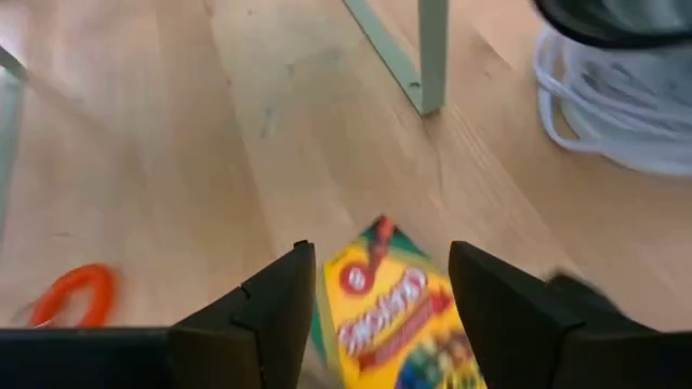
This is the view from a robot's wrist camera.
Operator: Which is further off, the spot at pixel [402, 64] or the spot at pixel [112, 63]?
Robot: the spot at pixel [112, 63]
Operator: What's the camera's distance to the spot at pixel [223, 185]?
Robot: roughly 23.4 cm
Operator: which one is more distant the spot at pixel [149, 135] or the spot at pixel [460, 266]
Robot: the spot at pixel [149, 135]
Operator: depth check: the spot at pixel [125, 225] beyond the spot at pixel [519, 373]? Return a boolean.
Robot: true
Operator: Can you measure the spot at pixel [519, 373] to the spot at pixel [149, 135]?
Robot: roughly 28.4 cm
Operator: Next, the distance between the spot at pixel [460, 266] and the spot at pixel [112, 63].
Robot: roughly 36.1 cm
